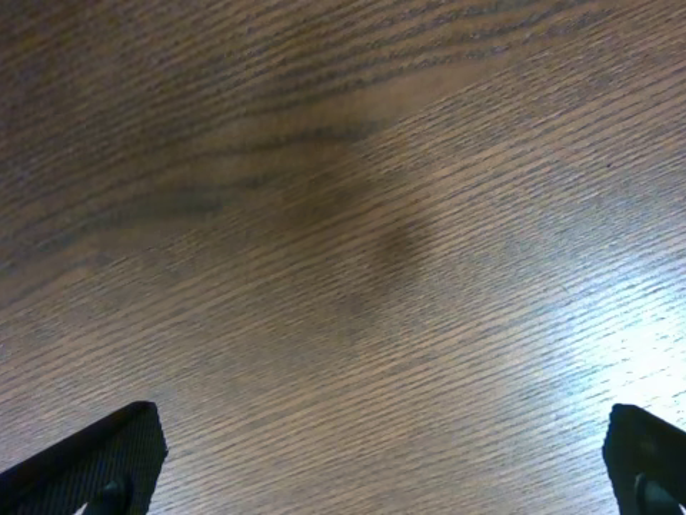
The picture puts pixel x=190, y=281 at a depth of 15.9 centimeters.
For pixel x=533, y=489 versus pixel x=542, y=113, closer to the camera is pixel x=542, y=113.
In this image, the depth of pixel x=660, y=245 is roughly 13.9 centimeters.
The actual distance between pixel x=190, y=281 and pixel x=660, y=245 is close to 15.3 centimeters.
In this image, pixel x=319, y=338 is behind pixel x=590, y=152 by roughly 2.1 centimeters.
Pixel x=107, y=424 sits 8.4 centimeters from the camera.
Measured point to point, pixel x=590, y=152 and pixel x=542, y=113 are 1.9 centimeters apart.
Straight-line distance, pixel x=107, y=424 to pixel x=319, y=338: 8.1 centimeters.
